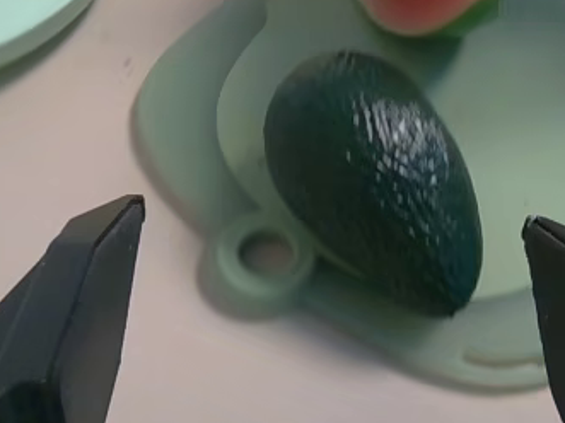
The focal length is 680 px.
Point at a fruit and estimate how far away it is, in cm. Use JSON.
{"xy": [364, 159], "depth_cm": 19.1}
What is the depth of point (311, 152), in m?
0.19
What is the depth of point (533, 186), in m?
0.25
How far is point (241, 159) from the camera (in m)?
0.27
